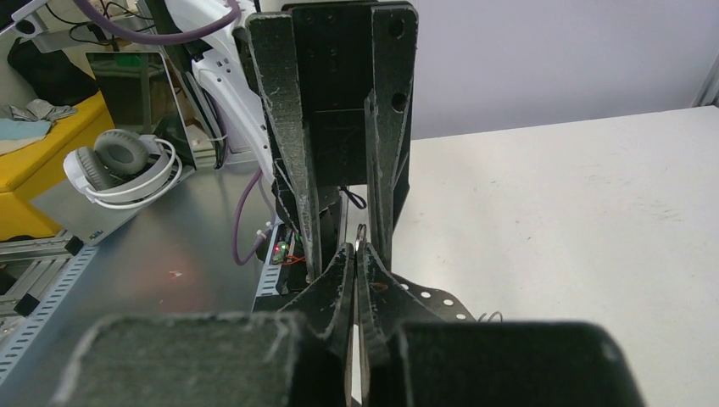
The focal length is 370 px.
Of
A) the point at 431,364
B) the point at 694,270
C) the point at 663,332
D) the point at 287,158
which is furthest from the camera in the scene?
the point at 694,270

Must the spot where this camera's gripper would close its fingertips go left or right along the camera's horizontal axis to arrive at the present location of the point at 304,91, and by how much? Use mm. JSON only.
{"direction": "left", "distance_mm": 28}

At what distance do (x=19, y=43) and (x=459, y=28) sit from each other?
2726mm

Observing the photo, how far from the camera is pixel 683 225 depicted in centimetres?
50.2

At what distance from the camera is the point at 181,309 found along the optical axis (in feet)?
1.742

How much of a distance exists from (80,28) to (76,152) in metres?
0.226

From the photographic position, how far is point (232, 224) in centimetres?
65.6

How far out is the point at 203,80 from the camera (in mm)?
488

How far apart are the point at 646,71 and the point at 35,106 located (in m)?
2.981

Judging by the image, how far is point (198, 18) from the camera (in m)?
0.410

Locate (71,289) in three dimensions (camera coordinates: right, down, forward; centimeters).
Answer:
(-47.7, 13.7, 59.8)

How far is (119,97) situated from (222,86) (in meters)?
0.516

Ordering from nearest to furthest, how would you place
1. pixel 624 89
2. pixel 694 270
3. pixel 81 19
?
pixel 694 270, pixel 81 19, pixel 624 89

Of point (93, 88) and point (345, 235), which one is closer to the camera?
point (345, 235)

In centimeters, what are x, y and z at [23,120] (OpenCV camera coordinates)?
(-196.3, -50.0, 211.3)

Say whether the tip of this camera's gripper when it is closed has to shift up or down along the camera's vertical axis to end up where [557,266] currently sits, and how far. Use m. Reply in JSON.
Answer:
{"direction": "down", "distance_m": 0.063}

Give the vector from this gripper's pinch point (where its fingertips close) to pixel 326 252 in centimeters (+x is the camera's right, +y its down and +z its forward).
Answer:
(-4.8, 5.0, 39.6)

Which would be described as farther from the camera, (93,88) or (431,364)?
(93,88)

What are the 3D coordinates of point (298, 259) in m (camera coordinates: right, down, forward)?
(-0.096, 0.082, 0.564)

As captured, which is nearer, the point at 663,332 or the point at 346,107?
the point at 346,107

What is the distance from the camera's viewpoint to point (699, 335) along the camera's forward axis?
396 mm

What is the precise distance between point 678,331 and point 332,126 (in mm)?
456

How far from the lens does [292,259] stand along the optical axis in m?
0.566

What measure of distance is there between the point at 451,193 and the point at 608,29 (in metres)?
0.415

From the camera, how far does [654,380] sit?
0.371 meters

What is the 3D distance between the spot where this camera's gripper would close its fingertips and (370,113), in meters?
0.077

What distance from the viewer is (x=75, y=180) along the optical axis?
69.2 cm
